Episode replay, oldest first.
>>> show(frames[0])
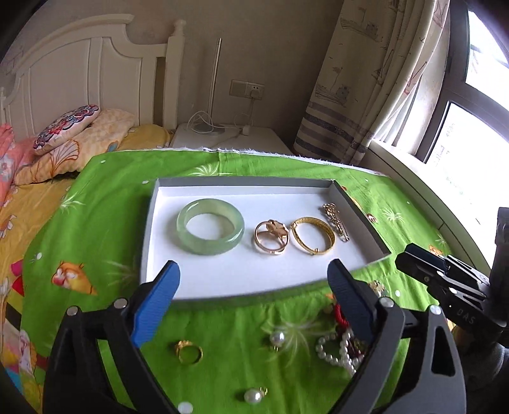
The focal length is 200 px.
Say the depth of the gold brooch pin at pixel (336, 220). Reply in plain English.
About 28.3 cm.
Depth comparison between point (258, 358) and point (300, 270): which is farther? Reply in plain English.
Point (300, 270).
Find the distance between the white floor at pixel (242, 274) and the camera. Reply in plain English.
The camera is 19.5 cm from the white floor at pixel (242, 274).
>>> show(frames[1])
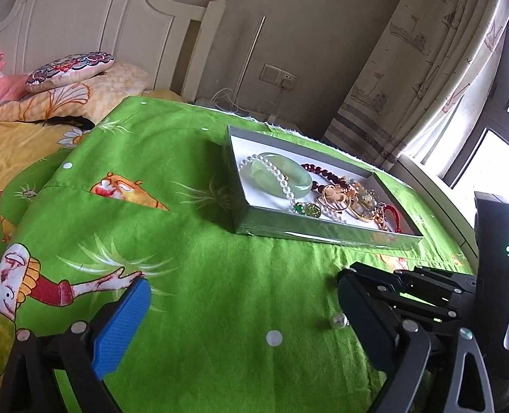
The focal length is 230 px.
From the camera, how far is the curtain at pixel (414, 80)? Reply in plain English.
Roughly 63.6 cm.
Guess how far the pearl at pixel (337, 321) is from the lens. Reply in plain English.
Roughly 15.3 cm.
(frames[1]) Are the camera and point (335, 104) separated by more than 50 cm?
Yes
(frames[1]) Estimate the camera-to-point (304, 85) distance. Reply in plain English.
That's 102.2 cm.
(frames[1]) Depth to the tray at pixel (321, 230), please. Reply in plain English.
The camera is 21.3 cm from the tray at pixel (321, 230).
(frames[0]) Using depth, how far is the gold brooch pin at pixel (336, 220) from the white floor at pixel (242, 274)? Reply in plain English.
17.2 cm
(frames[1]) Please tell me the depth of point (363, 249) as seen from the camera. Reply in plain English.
About 25.0 cm from the camera.
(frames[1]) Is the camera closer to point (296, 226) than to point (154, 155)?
Yes
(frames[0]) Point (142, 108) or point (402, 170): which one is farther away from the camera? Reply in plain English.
Point (142, 108), by depth.
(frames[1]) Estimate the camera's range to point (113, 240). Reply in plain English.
It's roughly 14.3 cm from the lens.
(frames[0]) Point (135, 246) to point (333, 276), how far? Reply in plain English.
It comes to 19.9 cm.
